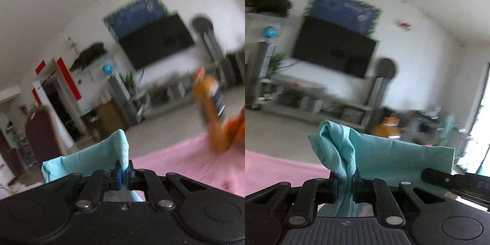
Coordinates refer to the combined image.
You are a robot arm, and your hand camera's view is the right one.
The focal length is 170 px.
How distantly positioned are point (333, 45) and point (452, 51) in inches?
97.90

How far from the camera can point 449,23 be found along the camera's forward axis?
2530mm

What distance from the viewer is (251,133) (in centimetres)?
136.5

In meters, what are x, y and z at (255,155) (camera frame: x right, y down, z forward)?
(-0.411, 0.120, 0.504)

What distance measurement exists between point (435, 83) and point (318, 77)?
2185 mm

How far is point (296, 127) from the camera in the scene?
1987mm

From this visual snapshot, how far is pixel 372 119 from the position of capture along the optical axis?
8.531 feet

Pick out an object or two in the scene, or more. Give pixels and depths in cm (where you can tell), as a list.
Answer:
- pink blanket (256, 176): 41.2 cm
- teal cloth (390, 154)

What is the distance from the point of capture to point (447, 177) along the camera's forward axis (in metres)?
0.180

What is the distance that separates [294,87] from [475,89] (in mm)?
3154

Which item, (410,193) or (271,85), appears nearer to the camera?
(410,193)

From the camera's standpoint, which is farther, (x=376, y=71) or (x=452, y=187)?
(x=376, y=71)

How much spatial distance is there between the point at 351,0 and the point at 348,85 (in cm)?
143.6

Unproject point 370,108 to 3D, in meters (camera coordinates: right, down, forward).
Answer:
(0.039, -0.208, 2.442)

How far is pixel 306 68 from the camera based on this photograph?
2.214m

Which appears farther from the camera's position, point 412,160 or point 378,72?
point 378,72

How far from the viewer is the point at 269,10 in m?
1.628

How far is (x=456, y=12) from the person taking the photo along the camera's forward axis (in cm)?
208.9
